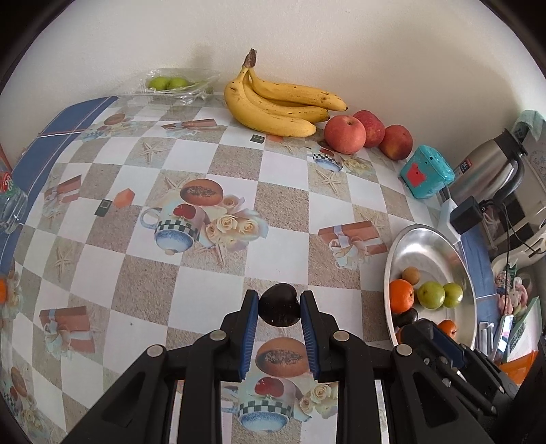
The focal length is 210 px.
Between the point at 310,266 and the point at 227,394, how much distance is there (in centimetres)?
15.6

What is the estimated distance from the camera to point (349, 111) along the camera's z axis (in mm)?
387

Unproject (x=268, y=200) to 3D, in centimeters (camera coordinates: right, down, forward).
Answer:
(-0.9, -4.8, 24.9)

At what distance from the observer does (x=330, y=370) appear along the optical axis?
66mm

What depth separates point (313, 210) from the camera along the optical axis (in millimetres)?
257

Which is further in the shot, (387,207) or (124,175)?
(387,207)

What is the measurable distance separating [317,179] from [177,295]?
229mm

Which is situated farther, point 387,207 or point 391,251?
point 387,207

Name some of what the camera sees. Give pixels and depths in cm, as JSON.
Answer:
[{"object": "teal box", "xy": [426, 174], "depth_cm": 29.4}, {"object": "dark plum", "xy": [277, 304], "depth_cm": 11.9}, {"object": "steel plate", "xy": [440, 239], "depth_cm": 26.2}]

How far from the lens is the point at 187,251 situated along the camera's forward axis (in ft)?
0.66

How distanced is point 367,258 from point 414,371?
0.20 meters

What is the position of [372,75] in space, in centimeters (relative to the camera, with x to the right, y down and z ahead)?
(20.1, -34.6, 30.2)

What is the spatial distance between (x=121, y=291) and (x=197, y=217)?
0.381ft

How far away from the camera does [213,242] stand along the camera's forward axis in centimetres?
21.2

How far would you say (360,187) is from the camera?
300mm

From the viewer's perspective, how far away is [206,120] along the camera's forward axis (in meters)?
0.30

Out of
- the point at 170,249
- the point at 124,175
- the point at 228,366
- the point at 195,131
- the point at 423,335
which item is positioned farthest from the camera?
the point at 195,131

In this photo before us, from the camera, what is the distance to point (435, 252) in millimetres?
273
